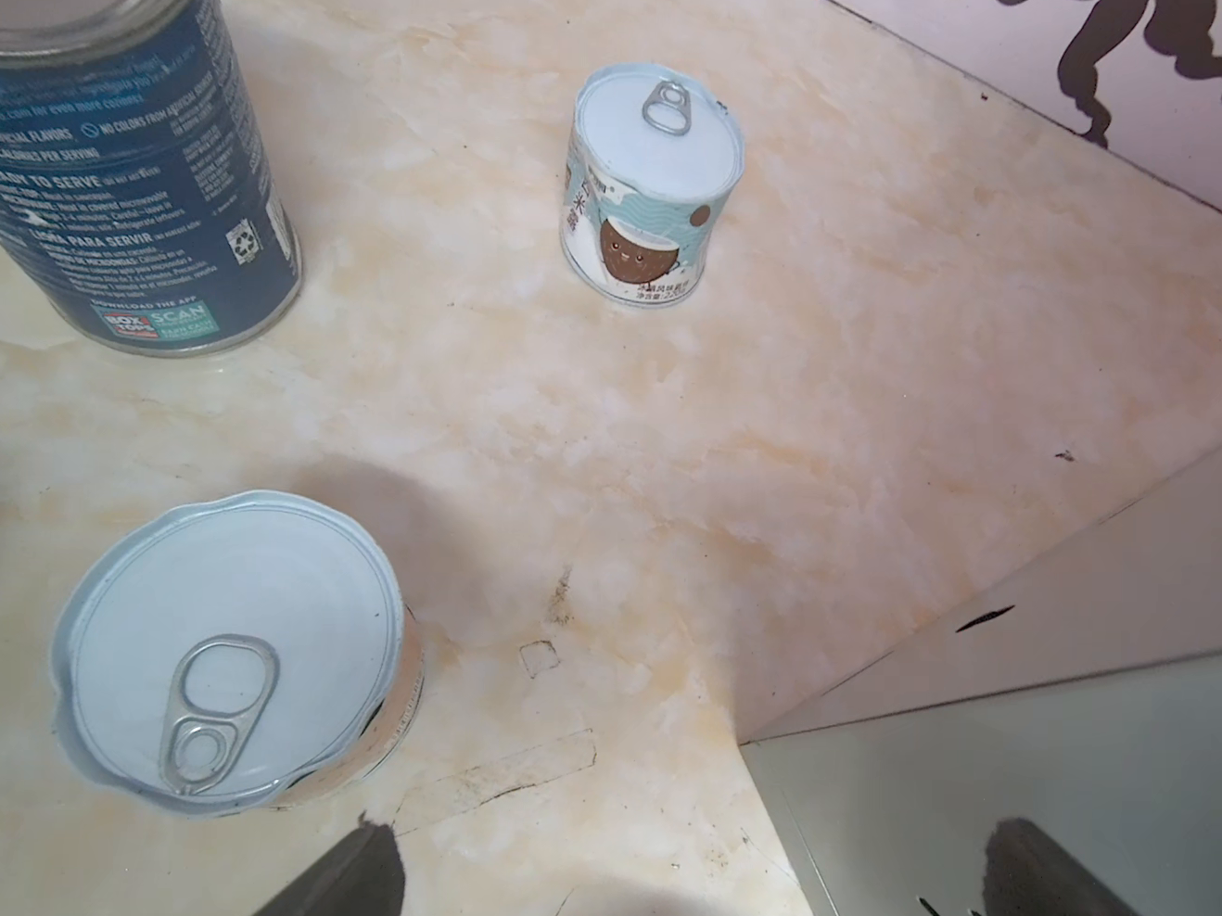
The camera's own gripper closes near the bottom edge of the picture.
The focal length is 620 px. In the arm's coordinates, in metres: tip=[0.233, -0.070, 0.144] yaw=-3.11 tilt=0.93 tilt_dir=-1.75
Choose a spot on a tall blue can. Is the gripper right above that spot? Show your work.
Tall blue can: pixel (68, 96)
Where the gripper would land: (573, 843)
Gap right in the picture: about -0.145 m
Gap up in the picture: about 0.156 m
Picture right, in the arm's axes = (cos(yaw), sin(yaw)) = (cos(-3.11), sin(-3.11)) = (-1.000, -0.032)
Picture up, in the arm's axes = (-sin(yaw), cos(yaw)) = (0.032, -1.000)
Move = gap right * picture right + gap up * picture up = -0.145 * (-1.000, -0.032) + 0.156 * (0.032, -1.000) = (0.150, -0.151) m
Goal = tip + move = (0.233, -0.070) + (0.150, -0.151) = (0.383, -0.221) m
Distance to move = sqrt(0.150^2 + (-0.151)^2) = 0.213 m
Lined up (within 0.02 m)? 0.213 >= 0.02, so no
